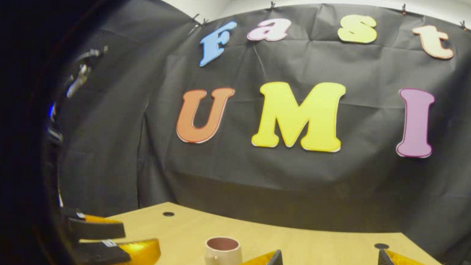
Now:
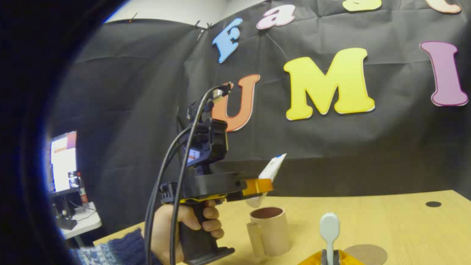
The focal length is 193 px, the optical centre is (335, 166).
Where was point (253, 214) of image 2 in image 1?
[210, 243]
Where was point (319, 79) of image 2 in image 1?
[292, 109]
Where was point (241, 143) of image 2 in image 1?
[201, 157]
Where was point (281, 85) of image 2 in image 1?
[254, 106]
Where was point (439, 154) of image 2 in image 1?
[392, 199]
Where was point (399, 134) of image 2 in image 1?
[358, 177]
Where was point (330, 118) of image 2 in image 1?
[294, 152]
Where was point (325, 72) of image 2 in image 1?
[299, 103]
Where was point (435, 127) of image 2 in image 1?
[394, 176]
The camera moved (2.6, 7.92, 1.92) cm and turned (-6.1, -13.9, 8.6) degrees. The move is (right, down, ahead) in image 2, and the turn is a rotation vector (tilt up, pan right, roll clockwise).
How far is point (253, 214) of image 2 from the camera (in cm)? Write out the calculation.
In image 1: (210, 243)
Lens distortion: too large to triangulate
Depth ≈ 37.6 cm
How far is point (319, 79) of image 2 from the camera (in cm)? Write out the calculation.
In image 1: (292, 109)
Lens distortion: too large to triangulate
Depth ≈ 71.7 cm
